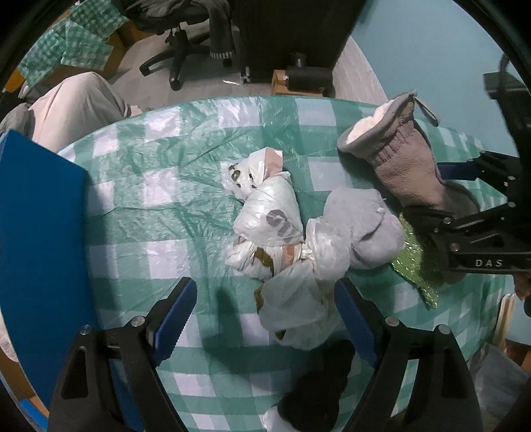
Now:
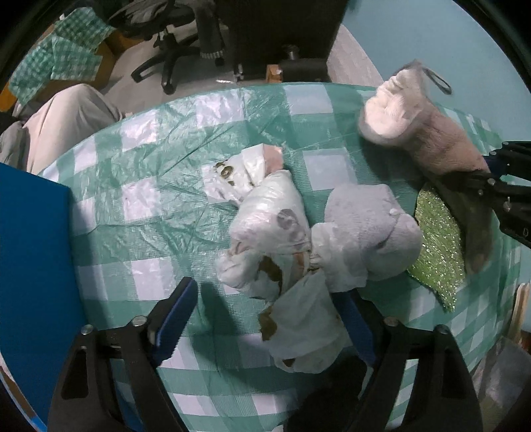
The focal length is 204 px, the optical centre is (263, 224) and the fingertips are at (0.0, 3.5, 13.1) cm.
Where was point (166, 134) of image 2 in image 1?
[189, 130]
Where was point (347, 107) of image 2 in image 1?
[348, 122]
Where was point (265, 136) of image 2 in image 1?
[277, 141]
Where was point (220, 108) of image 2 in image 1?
[239, 113]
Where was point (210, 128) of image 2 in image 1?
[230, 129]
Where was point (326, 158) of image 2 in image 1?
[328, 164]
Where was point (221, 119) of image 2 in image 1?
[240, 122]
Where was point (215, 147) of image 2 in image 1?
[233, 146]
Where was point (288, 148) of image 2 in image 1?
[296, 153]
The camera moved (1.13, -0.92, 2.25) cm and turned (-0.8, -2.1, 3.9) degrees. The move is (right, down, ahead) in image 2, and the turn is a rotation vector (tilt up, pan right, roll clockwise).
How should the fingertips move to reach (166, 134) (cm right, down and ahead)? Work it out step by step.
Match in image 1: (189, 130)
Lens distortion: too large to triangulate
Estimated depth ~ 13.6 cm
Right of the camera ~ -7.6 cm
Down from the camera ~ -7.1 cm
Offset = (right, down, depth) - fingertips = (-7.6, -7.1, 13.6) - (0.0, 3.5, 13.1) = (-7.6, -10.6, 0.5) cm
Would the fingertips close on that exact spot? no
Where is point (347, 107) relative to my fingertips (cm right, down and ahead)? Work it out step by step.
Match in image 1: (348, 122)
Lens distortion: too large to triangulate
Estimated depth ~ 14.1 cm
Right of the camera ~ 7.1 cm
Down from the camera ~ -9.8 cm
Offset = (right, down, depth) - fingertips = (7.1, -9.8, 14.1) - (0.0, 3.5, 13.1) = (7.1, -13.3, 1.0) cm
Would the fingertips close on that exact spot? no
